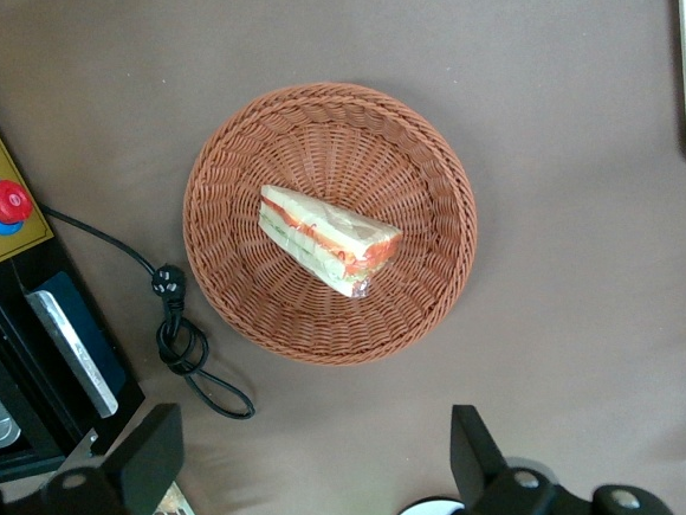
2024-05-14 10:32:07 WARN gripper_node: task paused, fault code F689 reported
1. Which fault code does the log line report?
F689
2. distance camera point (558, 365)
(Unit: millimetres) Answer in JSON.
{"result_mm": 557}
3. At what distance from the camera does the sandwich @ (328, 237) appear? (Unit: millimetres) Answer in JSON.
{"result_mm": 402}
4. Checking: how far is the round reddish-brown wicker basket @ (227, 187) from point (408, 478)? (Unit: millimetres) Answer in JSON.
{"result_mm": 465}
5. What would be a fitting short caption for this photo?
Wrapped sandwich in a wicker basket
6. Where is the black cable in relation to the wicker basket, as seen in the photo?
The black cable is to the left of the wicker basket.
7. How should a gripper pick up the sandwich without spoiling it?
Gently, without squeezing the soft bread
